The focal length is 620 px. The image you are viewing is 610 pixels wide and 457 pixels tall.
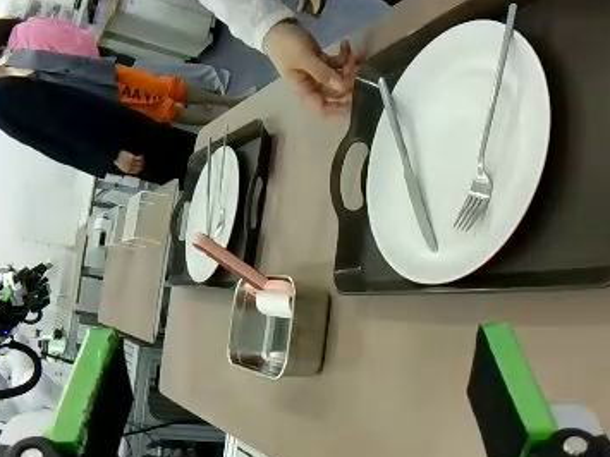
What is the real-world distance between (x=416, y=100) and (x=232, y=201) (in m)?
0.478

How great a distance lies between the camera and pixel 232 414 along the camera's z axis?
0.949m

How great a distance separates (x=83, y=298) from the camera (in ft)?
13.081

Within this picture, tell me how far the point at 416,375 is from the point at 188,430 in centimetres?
198.3

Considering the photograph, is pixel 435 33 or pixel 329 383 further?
pixel 329 383

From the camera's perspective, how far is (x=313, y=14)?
126.46 inches

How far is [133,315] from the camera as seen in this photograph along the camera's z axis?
2311 millimetres

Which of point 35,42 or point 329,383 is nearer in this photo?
point 329,383

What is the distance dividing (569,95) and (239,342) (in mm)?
567

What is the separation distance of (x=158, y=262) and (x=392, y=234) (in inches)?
62.31

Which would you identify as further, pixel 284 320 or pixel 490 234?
pixel 284 320

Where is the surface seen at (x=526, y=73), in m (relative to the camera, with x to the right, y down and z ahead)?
(0.196, -0.135, 0.517)

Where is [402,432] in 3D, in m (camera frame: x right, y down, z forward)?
(0.096, 0.203, 0.595)

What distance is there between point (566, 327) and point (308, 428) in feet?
1.294

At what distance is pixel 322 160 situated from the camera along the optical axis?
0.852 meters

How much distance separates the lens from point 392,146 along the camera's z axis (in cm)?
67.6

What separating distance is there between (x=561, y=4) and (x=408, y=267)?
0.956 ft

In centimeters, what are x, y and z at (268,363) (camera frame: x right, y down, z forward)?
(-5.0, 18.7, 85.1)

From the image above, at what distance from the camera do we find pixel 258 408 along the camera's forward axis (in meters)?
0.879

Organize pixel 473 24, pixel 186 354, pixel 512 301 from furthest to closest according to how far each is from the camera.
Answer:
pixel 186 354
pixel 473 24
pixel 512 301

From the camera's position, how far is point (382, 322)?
66.5 cm

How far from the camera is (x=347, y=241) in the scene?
2.446 ft

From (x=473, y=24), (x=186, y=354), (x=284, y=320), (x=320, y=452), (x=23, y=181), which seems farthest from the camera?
(x=23, y=181)
